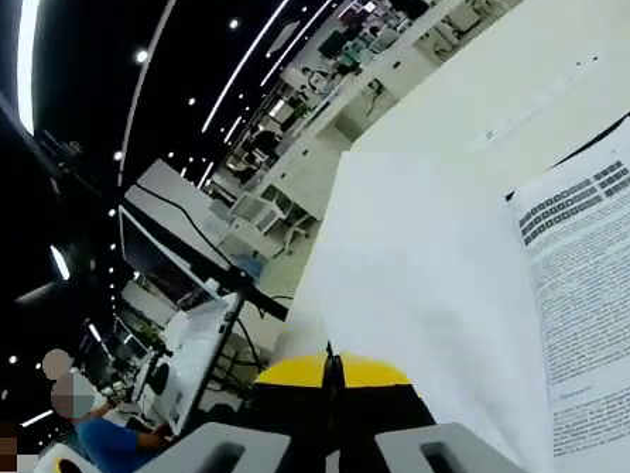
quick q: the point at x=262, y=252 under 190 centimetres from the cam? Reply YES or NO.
NO
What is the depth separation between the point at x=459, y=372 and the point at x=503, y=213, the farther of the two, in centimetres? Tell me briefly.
Around 5.9 centimetres deeper.
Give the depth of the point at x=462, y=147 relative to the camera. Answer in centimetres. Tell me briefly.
Depth: 42.7 centimetres.
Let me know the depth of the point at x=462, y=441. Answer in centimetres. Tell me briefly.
It's roughly 5.1 centimetres from the lens.
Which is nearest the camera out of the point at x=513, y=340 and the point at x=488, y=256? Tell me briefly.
Pretty sure it's the point at x=513, y=340.
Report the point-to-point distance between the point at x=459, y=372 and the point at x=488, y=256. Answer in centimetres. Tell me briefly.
My estimate is 11.7 centimetres.
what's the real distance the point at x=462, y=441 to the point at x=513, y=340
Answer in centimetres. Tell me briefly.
Just about 17.9 centimetres.
